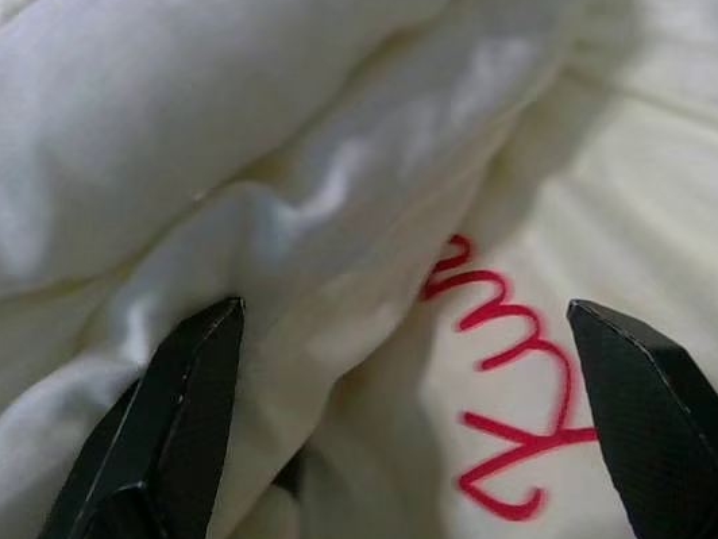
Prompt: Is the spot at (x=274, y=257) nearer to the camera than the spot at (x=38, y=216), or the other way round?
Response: The spot at (x=38, y=216)

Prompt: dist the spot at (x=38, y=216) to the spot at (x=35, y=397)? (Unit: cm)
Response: Approximately 2.8 centimetres

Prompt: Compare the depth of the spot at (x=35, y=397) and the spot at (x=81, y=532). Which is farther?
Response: The spot at (x=35, y=397)

